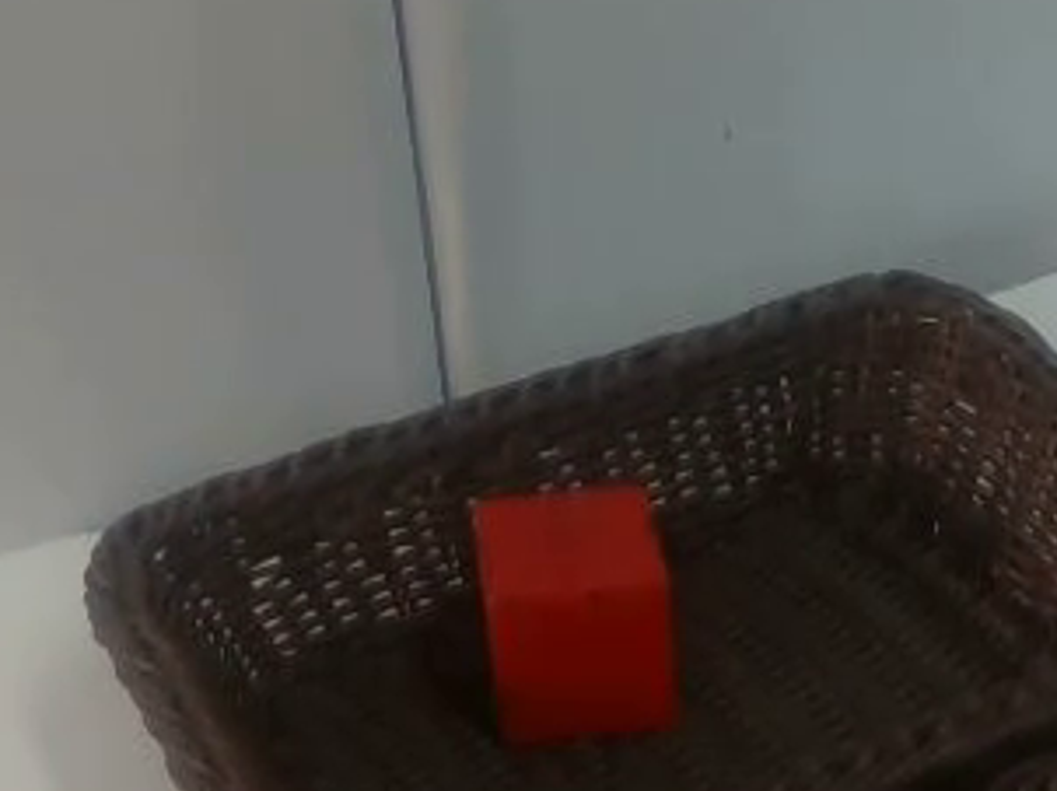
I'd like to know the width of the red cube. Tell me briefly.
For the red cube, the width is 4.8cm.

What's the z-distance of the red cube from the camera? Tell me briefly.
Seen from the camera, the red cube lies at a depth of 57.6cm.

